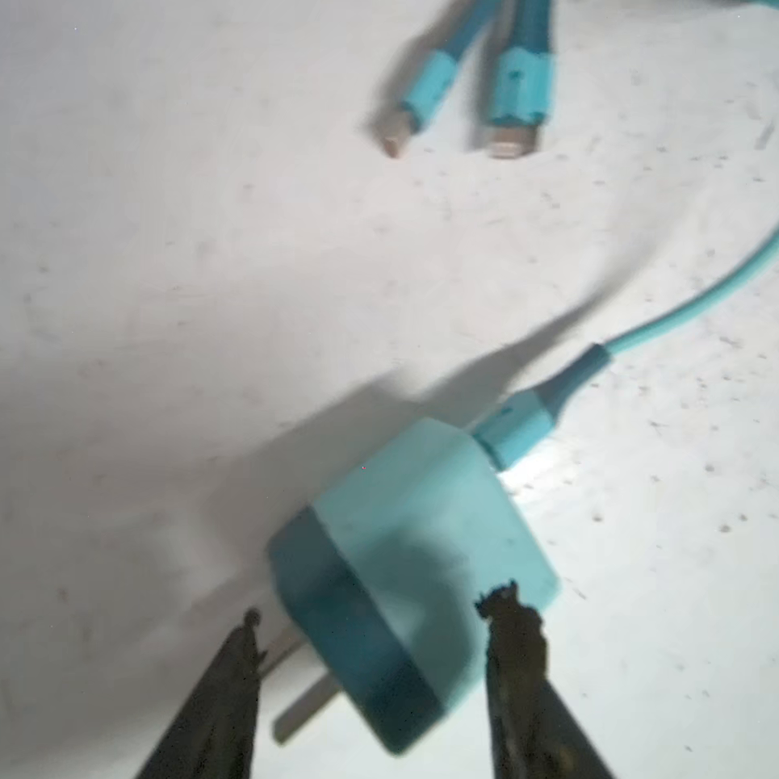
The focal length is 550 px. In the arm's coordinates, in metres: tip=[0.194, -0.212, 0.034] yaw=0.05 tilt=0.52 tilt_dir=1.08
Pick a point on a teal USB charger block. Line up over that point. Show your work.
Teal USB charger block: at (412, 538)
Where the gripper would land: (364, 654)
Error right in the image ≈ 0.008 m
Error up in the image ≈ 0.019 m
Image right, in the arm's axes = (cos(yaw), sin(yaw)) = (cos(0.05), sin(0.05)) = (0.999, 0.050)
Image up, in the arm's axes = (-sin(yaw), cos(yaw)) = (-0.050, 0.999)
Move = error right · image right + error up · image up = 0.008 · (0.999, 0.050) + 0.019 · (-0.050, 0.999) = (0.007, 0.019) m
Target = tip + move = (0.194, -0.212) + (0.007, 0.019) = (0.201, -0.193) m
Length of the move = √(0.007² + 0.019²) = 0.02025 m
Already lined up (within 0.02 m)? 0.02025 ≥ 0.02, so no
